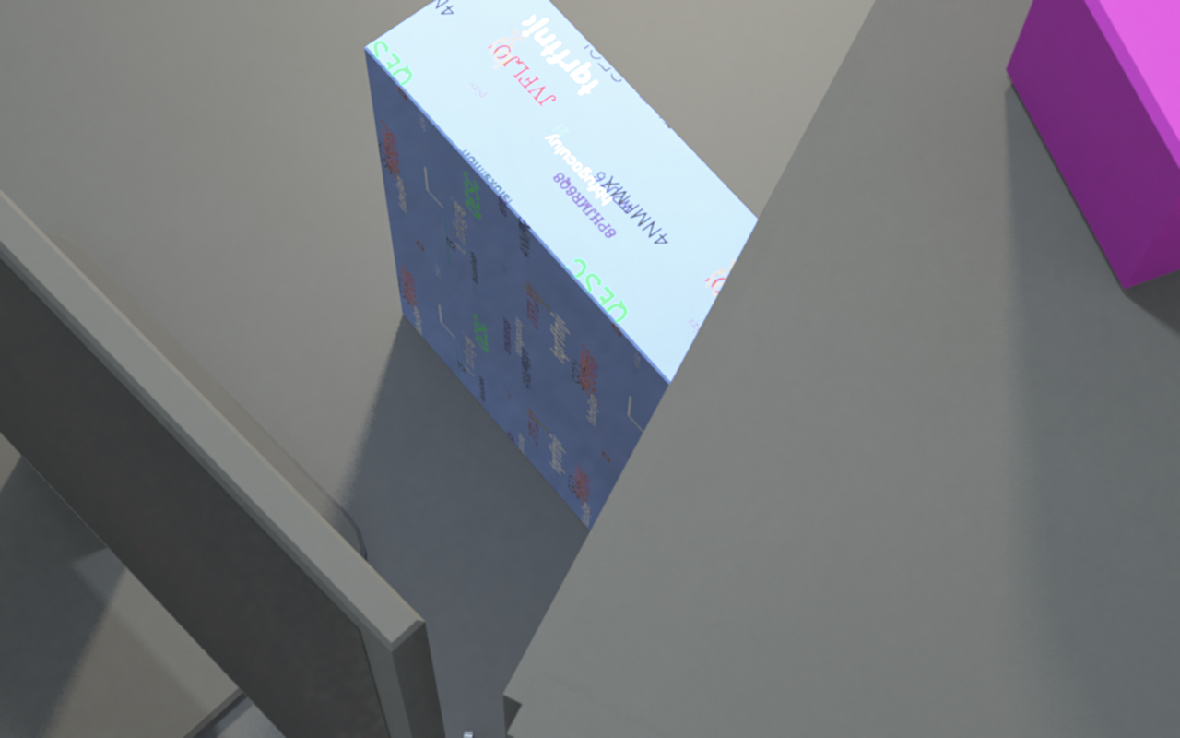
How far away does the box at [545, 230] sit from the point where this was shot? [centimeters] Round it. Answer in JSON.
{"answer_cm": 66}

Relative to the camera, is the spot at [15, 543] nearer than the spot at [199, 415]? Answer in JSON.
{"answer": false}

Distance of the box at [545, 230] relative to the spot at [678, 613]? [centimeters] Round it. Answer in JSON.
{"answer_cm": 34}

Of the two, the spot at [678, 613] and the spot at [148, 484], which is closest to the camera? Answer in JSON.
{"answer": "spot at [678, 613]"}

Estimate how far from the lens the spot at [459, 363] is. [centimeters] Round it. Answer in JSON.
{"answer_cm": 84}

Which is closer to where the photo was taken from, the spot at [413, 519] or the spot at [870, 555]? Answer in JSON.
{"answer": "spot at [870, 555]"}

